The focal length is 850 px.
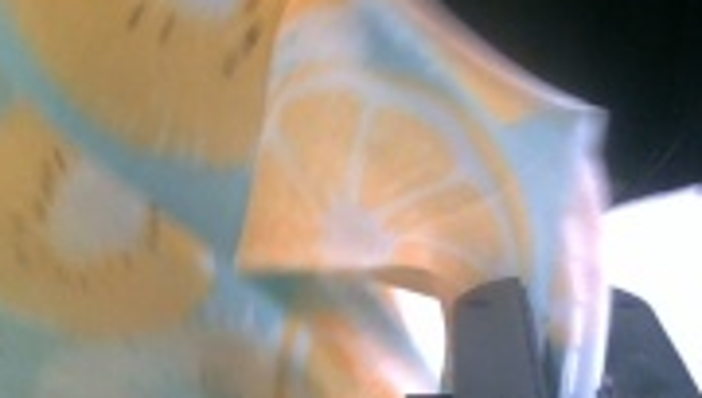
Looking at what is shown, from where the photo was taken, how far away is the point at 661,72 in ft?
4.84

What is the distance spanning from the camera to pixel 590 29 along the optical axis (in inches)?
55.24

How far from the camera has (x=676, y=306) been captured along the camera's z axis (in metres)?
0.42

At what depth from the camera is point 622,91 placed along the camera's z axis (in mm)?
1466

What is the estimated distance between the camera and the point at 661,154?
154.9 cm

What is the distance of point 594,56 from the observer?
1.42m
